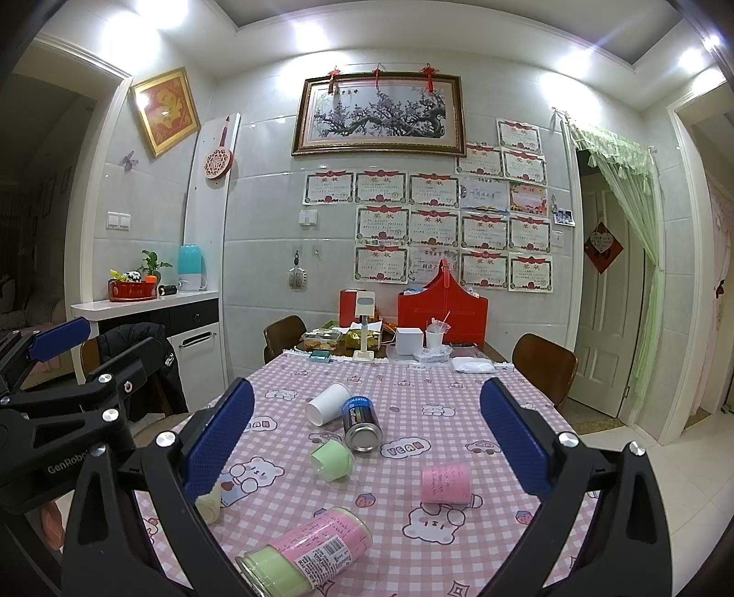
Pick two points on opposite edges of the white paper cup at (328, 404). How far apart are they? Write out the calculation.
True size ≈ 5.9 cm
Edges: (320, 393), (338, 416)
Apparent size = √((338 - 320)² + (416 - 393)²) = 29 px
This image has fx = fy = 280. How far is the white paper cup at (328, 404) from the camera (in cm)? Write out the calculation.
Distance = focal length × true size / apparent size = 280 × 5.9 / 29 = 57.0 cm
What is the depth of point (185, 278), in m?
1.443
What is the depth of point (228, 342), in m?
1.640
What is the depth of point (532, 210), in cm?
131.2
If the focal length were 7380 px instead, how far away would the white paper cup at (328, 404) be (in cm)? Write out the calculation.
Distance = focal length × true size / apparent size = 7380 × 5.9 / 29 = 1501.4 cm
